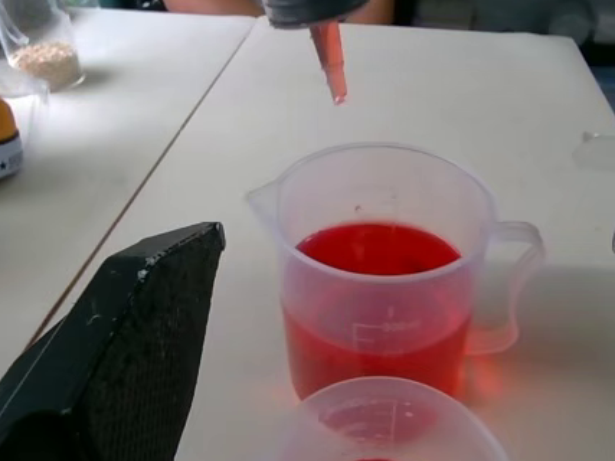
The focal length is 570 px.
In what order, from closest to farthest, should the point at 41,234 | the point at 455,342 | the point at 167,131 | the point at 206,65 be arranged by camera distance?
the point at 455,342
the point at 41,234
the point at 167,131
the point at 206,65

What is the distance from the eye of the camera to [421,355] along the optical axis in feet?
0.756

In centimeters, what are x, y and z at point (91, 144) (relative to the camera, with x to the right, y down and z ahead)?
(-16.9, -6.8, 46.2)

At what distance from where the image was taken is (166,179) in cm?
42.4

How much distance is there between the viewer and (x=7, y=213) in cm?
39.5

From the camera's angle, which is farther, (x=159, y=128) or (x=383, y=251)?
(x=159, y=128)

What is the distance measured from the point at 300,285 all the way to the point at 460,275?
0.061 meters

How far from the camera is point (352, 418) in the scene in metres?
0.194

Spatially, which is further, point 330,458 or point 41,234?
point 41,234

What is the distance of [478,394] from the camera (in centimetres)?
27.8

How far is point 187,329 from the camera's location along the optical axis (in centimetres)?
8.8

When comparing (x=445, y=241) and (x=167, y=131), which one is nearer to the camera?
(x=445, y=241)

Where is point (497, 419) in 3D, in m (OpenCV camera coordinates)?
(0.091, 0.091, 0.267)

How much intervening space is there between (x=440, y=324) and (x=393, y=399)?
0.048 metres

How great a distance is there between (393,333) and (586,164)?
294mm

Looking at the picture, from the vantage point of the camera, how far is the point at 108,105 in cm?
51.3

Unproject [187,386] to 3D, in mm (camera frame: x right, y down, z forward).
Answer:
(-18, 23, 88)

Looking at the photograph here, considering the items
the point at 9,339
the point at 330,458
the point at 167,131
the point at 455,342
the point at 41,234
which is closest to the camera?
the point at 330,458

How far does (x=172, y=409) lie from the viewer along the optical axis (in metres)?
0.080

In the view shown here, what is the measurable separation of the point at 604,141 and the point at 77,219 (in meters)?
0.411

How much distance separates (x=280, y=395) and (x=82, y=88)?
1.257ft

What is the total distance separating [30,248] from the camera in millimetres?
369
